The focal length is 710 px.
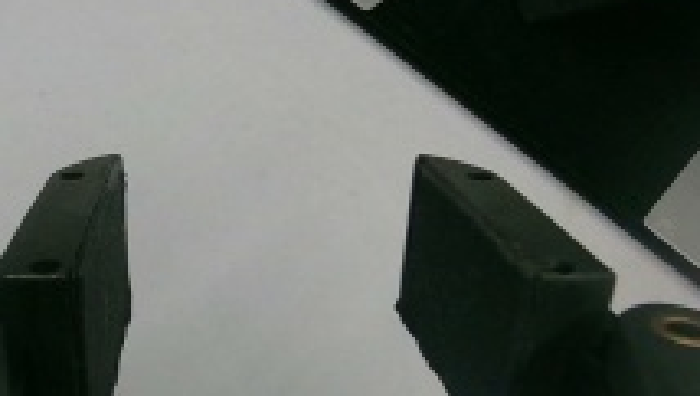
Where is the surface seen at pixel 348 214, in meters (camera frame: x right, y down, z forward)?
(-0.001, 0.004, 0.191)

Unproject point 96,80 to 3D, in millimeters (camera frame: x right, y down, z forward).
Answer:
(-71, -33, 193)

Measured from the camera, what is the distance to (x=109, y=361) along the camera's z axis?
9.2 centimetres

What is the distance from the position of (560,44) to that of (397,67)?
59 mm

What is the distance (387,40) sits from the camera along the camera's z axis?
9.17 inches

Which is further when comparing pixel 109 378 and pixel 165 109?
pixel 165 109

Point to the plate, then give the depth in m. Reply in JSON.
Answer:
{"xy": [593, 67], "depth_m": 0.251}

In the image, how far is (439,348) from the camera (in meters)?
0.101

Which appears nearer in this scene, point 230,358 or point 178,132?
point 230,358

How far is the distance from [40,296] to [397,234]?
0.125 m

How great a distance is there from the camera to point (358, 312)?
0.175 meters

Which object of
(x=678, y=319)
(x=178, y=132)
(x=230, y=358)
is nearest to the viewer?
(x=678, y=319)

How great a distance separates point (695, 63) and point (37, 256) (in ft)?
0.811

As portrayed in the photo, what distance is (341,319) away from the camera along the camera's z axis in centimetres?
17.2

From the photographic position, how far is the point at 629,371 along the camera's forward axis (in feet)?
0.246

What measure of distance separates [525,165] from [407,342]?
74 mm

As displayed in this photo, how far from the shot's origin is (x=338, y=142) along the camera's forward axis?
205mm

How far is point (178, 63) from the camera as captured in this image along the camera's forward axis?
8.09 inches
